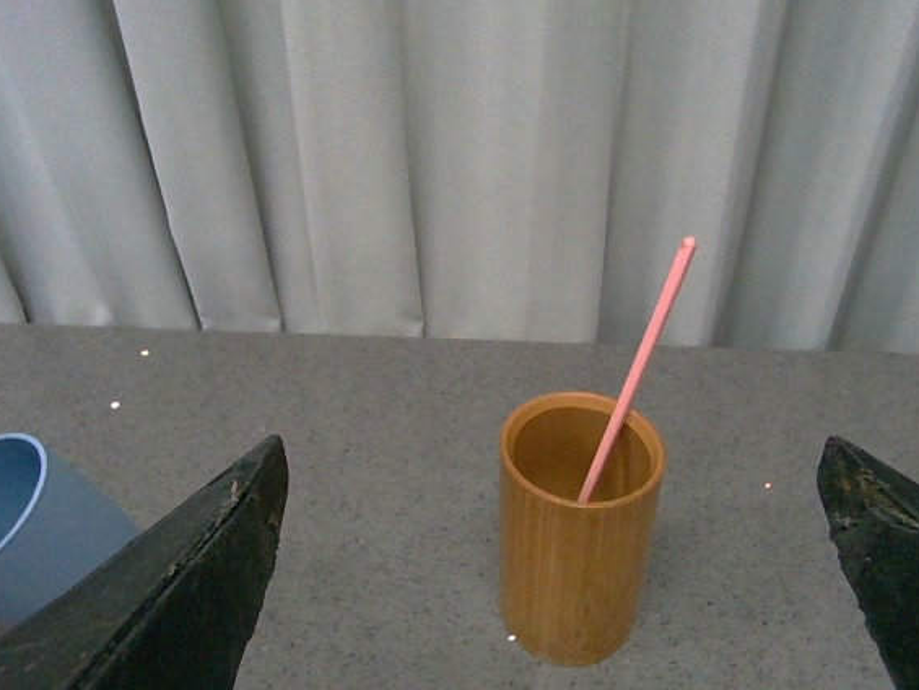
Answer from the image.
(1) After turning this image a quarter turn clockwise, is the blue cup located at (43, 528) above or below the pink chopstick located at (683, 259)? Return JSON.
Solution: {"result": "above"}
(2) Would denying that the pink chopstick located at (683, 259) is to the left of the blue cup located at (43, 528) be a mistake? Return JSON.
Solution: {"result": "no"}
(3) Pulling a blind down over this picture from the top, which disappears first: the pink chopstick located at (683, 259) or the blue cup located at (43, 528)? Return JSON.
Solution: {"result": "the pink chopstick"}
